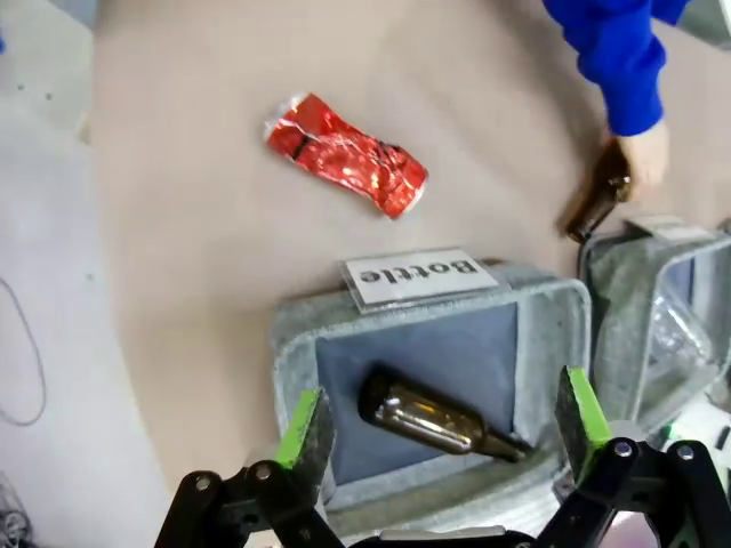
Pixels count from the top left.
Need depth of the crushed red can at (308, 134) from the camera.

29.4 centimetres

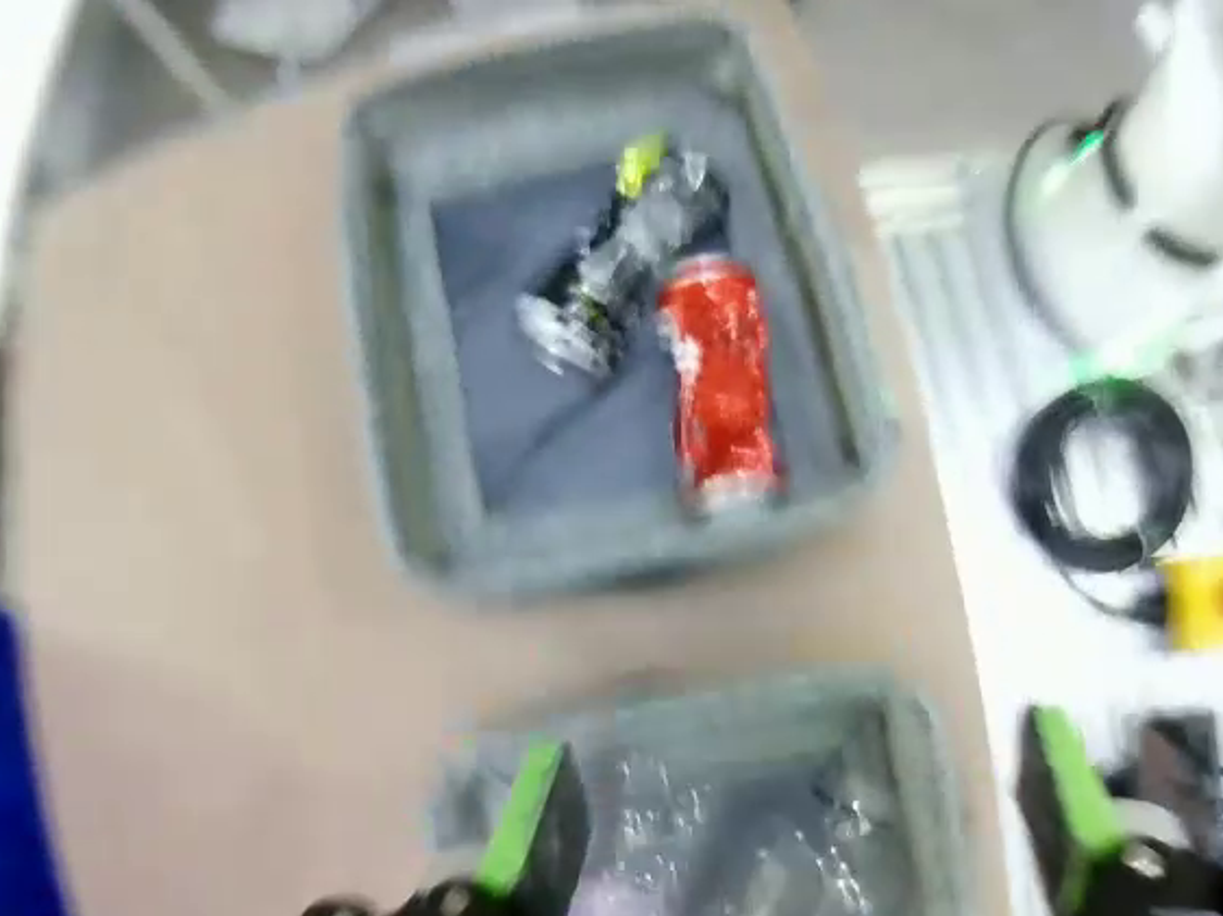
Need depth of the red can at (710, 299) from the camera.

36.5 centimetres

